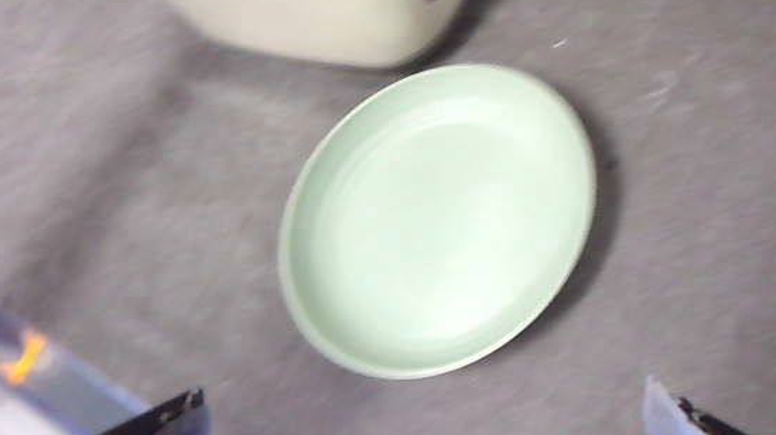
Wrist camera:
Q: Moving the toaster horizontally to reach the plate at pixel (437, 223): right or left?
A: right
Q: Assuming the plate at pixel (437, 223) stays put, should the toaster be carried down or up in the picture to reach it?
A: down
Q: Does the plate at pixel (437, 223) measure less than 6.4 in in width?
A: no
